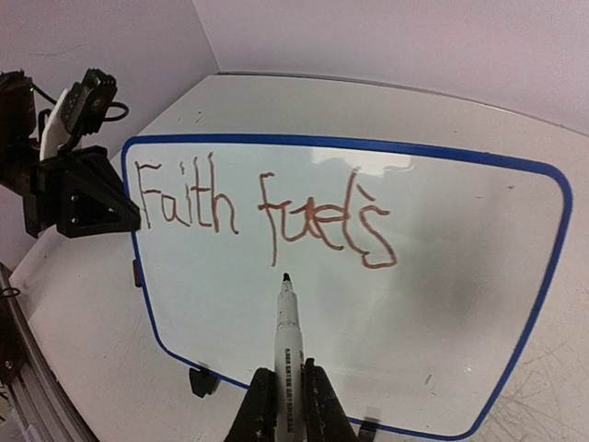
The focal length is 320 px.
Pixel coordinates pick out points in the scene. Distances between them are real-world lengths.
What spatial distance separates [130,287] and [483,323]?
40.0cm

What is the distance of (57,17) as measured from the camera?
41.7cm

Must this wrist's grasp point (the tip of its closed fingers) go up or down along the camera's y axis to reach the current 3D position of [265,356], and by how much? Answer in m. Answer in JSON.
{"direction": "down", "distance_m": 0.051}

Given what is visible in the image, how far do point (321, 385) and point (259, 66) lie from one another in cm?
80.8

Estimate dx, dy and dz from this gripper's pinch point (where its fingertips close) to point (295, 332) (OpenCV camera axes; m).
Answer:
(0.001, -0.013, 0.012)

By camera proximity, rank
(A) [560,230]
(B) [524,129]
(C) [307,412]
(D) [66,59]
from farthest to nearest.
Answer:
(D) [66,59] → (B) [524,129] → (A) [560,230] → (C) [307,412]

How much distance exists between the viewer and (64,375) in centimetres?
31.6

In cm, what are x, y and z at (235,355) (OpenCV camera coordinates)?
(-4.3, 10.9, 24.0)

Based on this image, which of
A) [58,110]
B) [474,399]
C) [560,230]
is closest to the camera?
[560,230]

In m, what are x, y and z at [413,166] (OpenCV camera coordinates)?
(0.060, -0.026, 0.141)

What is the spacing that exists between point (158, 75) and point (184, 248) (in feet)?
2.093

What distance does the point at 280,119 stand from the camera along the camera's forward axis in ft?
1.794

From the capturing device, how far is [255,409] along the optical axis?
0.225 feet

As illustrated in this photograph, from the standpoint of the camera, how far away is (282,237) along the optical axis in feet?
0.597

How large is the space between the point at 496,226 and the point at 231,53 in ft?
2.680

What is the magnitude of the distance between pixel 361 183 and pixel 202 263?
0.413ft

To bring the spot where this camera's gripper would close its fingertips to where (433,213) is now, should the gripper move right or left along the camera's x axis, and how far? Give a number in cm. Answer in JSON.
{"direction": "right", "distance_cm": 6.9}

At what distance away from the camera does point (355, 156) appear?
0.493 feet

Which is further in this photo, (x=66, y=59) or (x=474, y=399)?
(x=66, y=59)

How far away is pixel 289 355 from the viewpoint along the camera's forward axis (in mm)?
96

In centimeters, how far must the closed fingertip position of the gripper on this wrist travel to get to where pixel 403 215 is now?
9.5

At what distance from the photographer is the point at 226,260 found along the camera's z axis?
0.676 feet

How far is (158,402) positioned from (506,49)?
70.1cm

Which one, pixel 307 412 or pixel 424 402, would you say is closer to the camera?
pixel 307 412

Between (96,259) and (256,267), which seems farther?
(96,259)

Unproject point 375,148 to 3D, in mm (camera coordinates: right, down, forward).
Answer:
(42, -35, 145)

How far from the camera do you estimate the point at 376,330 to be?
0.177 meters
